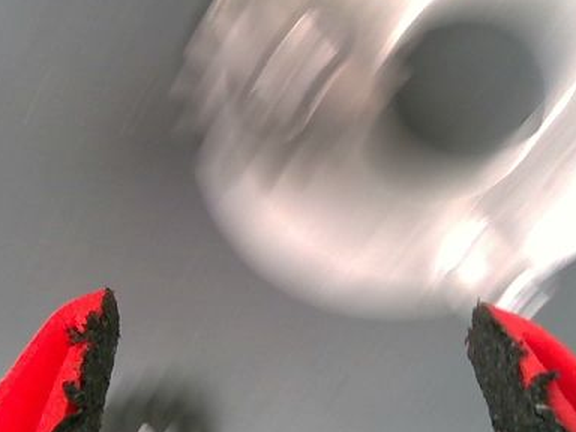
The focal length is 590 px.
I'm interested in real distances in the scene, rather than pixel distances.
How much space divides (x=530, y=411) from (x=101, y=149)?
114mm

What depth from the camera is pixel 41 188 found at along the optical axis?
0.153 m

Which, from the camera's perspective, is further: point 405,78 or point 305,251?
point 305,251

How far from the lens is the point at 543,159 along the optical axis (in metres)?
0.167

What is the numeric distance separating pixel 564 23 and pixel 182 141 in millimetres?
100

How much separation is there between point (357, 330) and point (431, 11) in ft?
0.341

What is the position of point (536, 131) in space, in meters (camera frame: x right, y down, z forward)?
(0.068, -0.024, 0.164)

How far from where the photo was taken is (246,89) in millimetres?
144

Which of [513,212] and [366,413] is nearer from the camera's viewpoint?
[513,212]

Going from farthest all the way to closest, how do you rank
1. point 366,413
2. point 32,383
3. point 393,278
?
point 366,413
point 393,278
point 32,383

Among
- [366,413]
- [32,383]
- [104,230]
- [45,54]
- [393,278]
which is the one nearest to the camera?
[32,383]

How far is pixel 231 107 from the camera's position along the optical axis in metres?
0.147

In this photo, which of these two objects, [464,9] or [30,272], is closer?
[464,9]

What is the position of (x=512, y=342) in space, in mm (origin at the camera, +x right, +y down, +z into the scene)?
(32, 18, 88)

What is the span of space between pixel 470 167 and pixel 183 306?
0.308 ft

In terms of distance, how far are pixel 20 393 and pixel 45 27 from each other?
0.094 meters

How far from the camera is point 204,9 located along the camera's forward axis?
13.5cm

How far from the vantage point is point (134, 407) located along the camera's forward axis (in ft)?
0.658

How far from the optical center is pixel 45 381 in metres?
0.073

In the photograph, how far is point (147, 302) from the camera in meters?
0.178

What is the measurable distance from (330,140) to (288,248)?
1.43 inches

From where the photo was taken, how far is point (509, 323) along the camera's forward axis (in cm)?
9.2

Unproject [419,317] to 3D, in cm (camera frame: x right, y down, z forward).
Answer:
(4.2, 3.3, 19.7)
